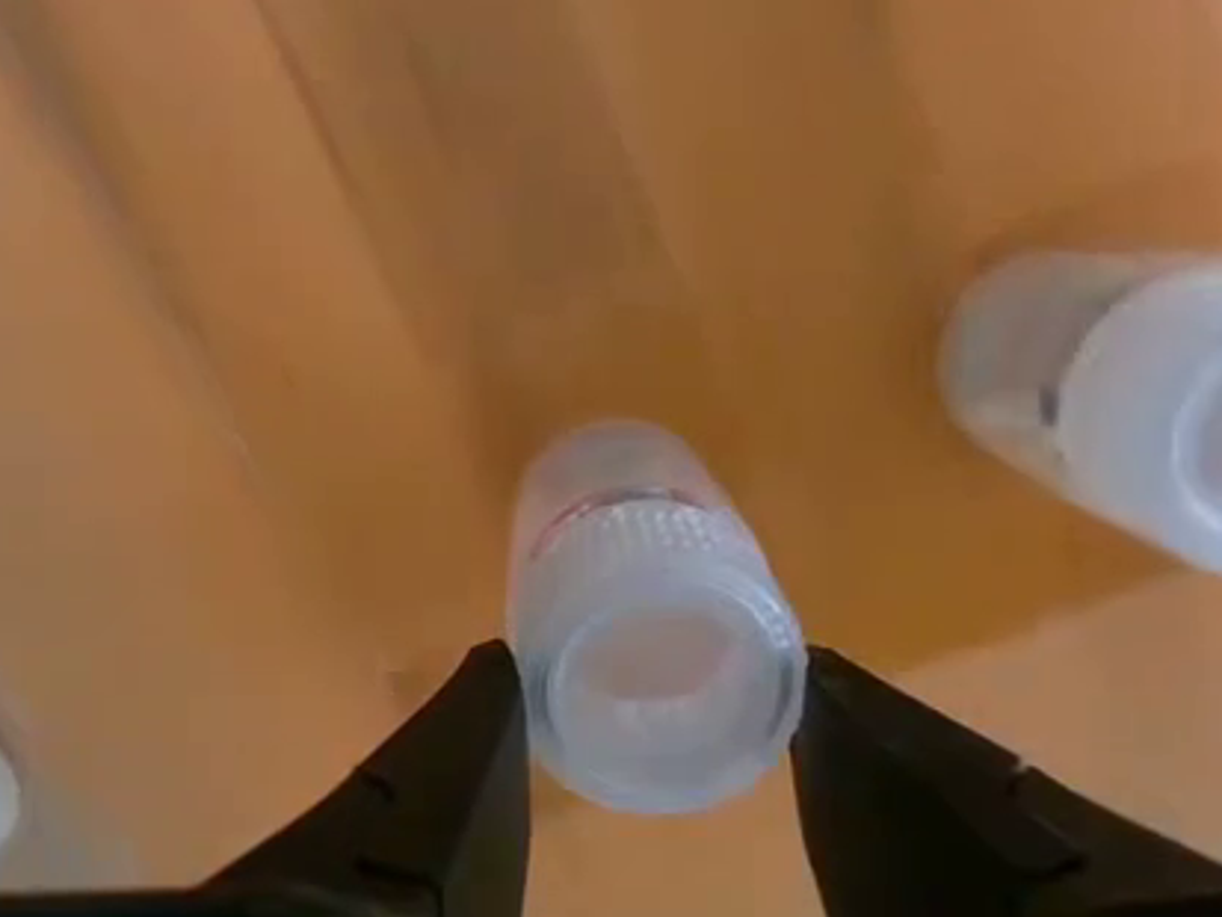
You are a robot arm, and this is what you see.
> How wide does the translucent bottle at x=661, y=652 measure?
Around 2.8 centimetres, I'd say.
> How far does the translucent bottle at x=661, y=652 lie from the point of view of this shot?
Roughly 9.8 centimetres.
